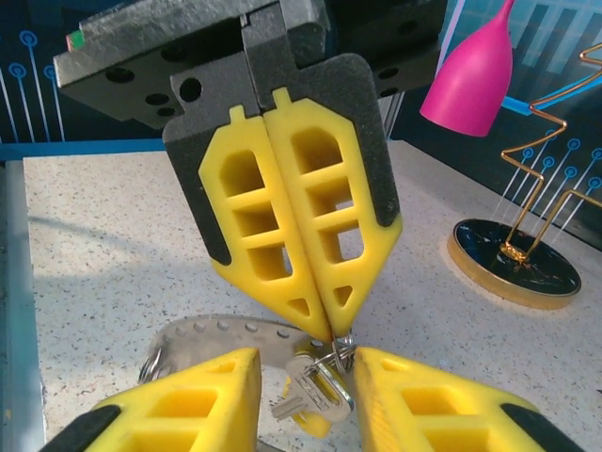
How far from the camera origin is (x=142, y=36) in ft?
0.273

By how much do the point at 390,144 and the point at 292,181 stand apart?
30.07 inches

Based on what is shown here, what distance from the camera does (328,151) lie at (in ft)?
0.294

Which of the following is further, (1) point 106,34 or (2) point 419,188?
(2) point 419,188

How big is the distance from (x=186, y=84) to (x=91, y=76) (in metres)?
0.023

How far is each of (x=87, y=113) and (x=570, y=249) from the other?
2.450ft

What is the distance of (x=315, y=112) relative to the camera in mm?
80

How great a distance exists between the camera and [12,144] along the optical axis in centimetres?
50.4

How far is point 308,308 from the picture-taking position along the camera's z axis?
10.0 centimetres

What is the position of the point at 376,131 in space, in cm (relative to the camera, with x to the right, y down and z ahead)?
(1.6, -2.1, 8.0)

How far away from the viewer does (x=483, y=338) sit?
35.0 cm

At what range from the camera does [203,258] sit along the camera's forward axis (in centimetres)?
36.7

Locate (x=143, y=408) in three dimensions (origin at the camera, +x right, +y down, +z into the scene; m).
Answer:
(-0.028, 0.031, 0.064)

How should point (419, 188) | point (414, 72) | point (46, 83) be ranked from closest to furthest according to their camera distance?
1. point (414, 72)
2. point (46, 83)
3. point (419, 188)

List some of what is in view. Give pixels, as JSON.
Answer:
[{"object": "small silver key", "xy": [315, 386]}, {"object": "gold wire stand", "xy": [513, 259]}, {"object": "pink glass", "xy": [475, 71]}]

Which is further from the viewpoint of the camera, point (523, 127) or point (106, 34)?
point (523, 127)

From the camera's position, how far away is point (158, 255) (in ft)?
1.175

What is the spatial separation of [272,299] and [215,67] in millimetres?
58
